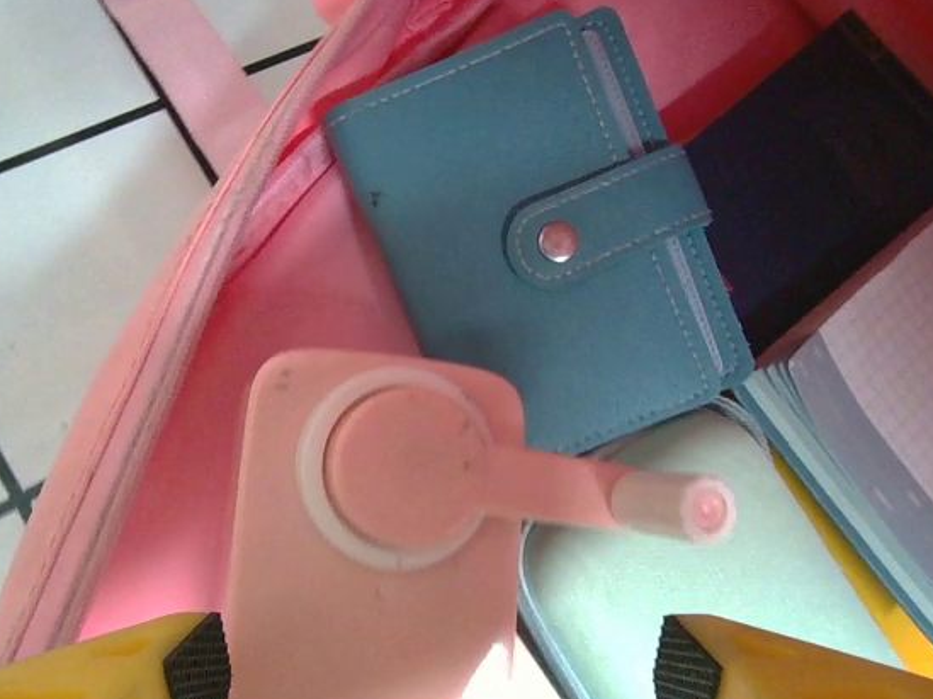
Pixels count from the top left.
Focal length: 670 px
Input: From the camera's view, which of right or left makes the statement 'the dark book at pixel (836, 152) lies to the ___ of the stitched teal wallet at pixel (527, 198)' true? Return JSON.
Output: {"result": "right"}
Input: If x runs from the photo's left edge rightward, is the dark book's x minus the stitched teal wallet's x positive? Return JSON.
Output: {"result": "yes"}
